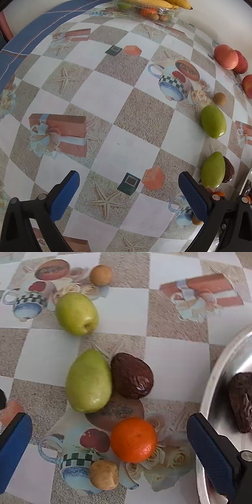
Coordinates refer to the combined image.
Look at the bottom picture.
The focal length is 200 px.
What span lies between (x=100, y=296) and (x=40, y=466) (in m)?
0.185

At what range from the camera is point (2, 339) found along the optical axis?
0.198 meters

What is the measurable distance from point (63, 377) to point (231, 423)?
0.164 meters

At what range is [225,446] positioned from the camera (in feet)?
0.266

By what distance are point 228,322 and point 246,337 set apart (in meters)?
0.045

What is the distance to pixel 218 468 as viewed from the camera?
0.254 feet

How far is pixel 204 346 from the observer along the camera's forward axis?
7.27 inches

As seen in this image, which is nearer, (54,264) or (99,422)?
(99,422)

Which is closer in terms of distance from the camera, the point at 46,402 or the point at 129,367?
the point at 129,367

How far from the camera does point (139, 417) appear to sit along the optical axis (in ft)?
0.555

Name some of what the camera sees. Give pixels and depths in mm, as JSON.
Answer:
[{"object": "cloth", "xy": [173, 364], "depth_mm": 181}, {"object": "brown date", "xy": [132, 375], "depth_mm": 150}]

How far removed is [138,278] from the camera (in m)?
0.209

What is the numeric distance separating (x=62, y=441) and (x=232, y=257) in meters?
0.310

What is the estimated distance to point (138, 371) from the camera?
15.0 cm

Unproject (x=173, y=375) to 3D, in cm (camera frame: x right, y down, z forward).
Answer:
(4.4, -0.2, 17.8)

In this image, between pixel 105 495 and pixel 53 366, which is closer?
pixel 105 495

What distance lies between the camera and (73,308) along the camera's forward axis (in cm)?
16.2

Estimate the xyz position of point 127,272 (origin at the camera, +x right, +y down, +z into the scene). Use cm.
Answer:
(0.3, -12.4, 21.1)
